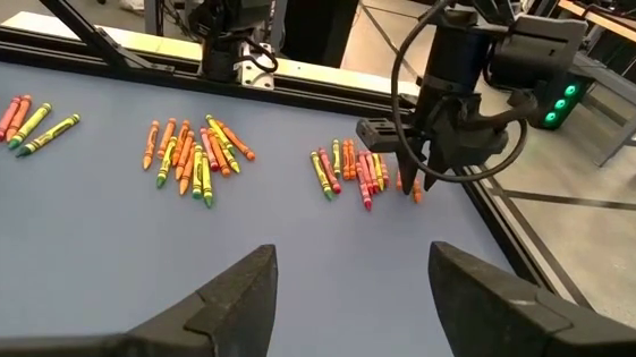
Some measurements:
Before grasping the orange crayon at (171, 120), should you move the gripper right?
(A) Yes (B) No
B
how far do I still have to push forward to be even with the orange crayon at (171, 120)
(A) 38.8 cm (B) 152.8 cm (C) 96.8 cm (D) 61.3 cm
A
